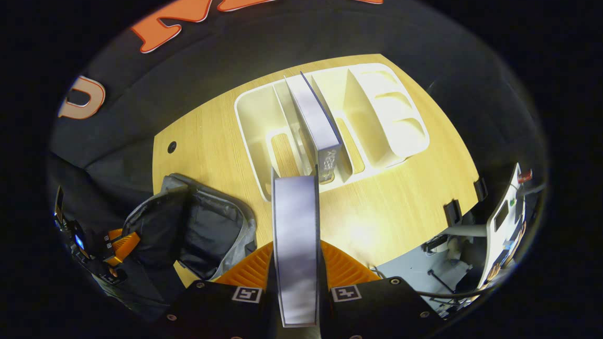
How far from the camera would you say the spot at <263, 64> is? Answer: Roughly 0.455 m.
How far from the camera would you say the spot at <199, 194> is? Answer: Roughly 0.412 m.
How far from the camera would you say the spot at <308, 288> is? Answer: Roughly 0.098 m.
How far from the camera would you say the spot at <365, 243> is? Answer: Roughly 0.354 m.
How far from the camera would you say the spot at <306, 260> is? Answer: Roughly 0.107 m.
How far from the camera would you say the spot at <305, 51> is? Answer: Roughly 0.433 m.
